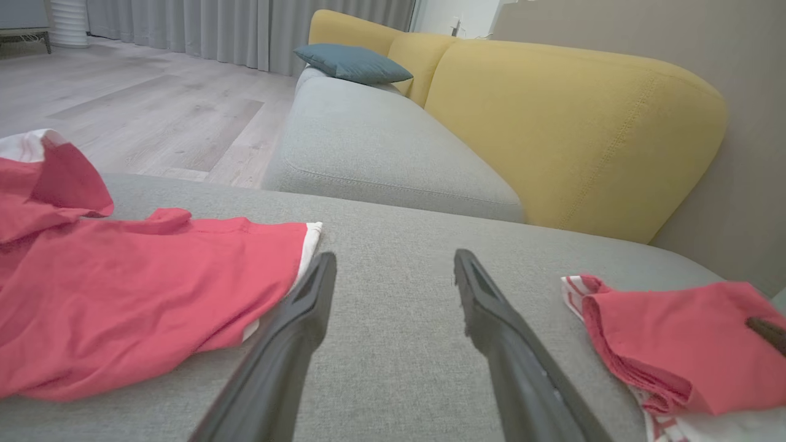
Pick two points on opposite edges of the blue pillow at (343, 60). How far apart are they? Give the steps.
Actual size: about 65.3 cm
Endpoints: (294, 50), (412, 76)
Size in the image = sqrt((412 - 294)^2 + (76 - 50)^2) = 121 px
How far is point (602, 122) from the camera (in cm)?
57.1
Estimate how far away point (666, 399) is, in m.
0.20
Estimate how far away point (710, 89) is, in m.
0.55
